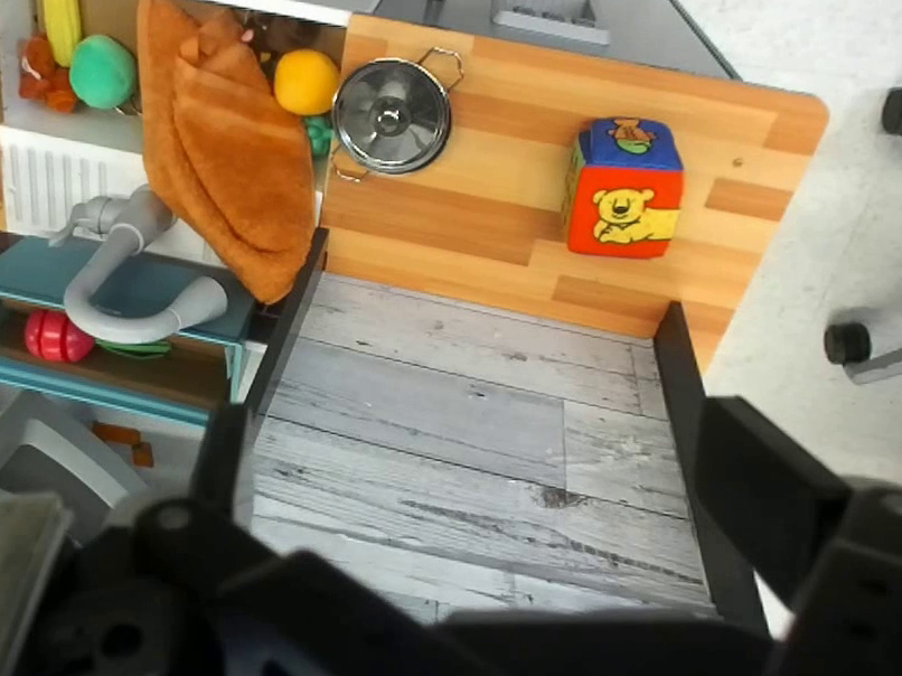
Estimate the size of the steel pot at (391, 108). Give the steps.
Actual size ≈ 10.1 cm
Opposite edges: (333, 125), (450, 105)
Size in pixels = sqrt((450 - 333)^2 + (125 - 105)^2) = 119 px
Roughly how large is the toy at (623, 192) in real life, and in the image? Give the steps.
Actual size ≈ 11.5 cm
Opposite edges: (618, 255), (630, 118)
Size in pixels = sqrt((630 - 618)^2 + (255 - 118)^2) = 138 px
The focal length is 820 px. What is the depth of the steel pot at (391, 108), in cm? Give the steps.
Depth = focal length * actual size / size in pixels = 820 * 10.1 / 119 = 69.6 cm
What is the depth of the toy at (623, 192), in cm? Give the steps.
Depth = focal length * actual size / size in pixels = 820 * 11.5 / 138 = 68.3 cm
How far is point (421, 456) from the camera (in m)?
0.704
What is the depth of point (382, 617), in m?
0.083
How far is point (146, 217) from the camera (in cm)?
83.6
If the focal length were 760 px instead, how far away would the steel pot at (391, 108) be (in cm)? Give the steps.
Depth = focal length * actual size / size in pixels = 760 * 10.1 / 119 = 64.5 cm
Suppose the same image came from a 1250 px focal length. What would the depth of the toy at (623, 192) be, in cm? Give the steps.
Depth = focal length * actual size / size in pixels = 1250 * 11.5 / 138 = 104.2 cm
